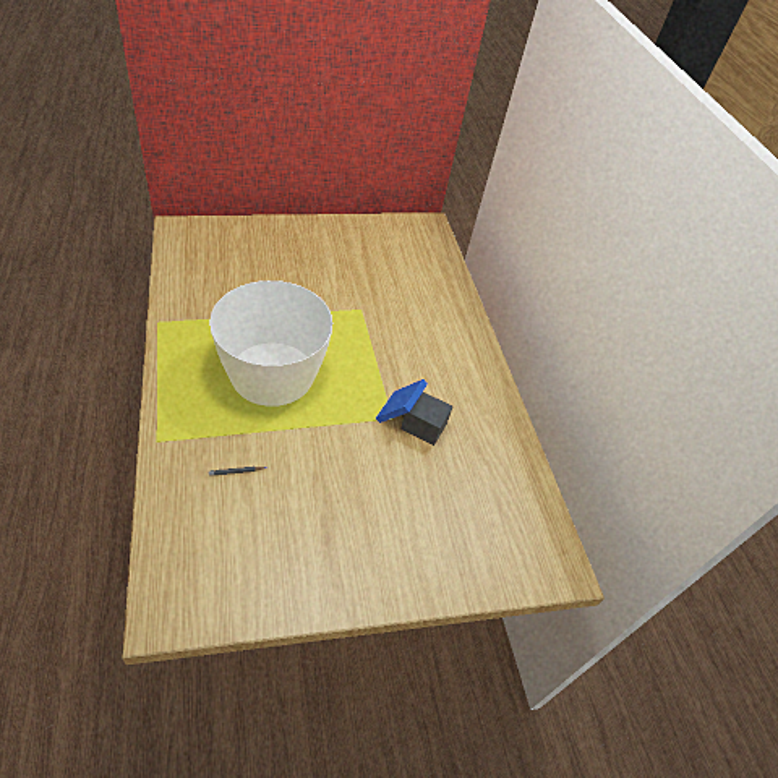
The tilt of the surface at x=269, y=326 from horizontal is 76°.
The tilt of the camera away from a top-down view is 41°.
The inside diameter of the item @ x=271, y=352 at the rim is 18.7 centimetres.
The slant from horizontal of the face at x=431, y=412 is 1°.
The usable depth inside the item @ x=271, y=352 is 12.2 centimetres.
